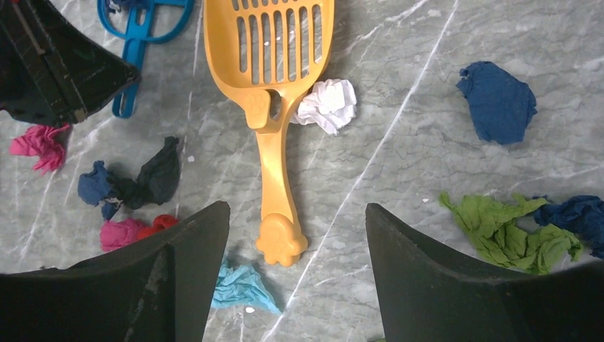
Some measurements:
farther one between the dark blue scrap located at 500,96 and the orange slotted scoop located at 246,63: The orange slotted scoop.
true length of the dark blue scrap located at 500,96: 2.2 inches.
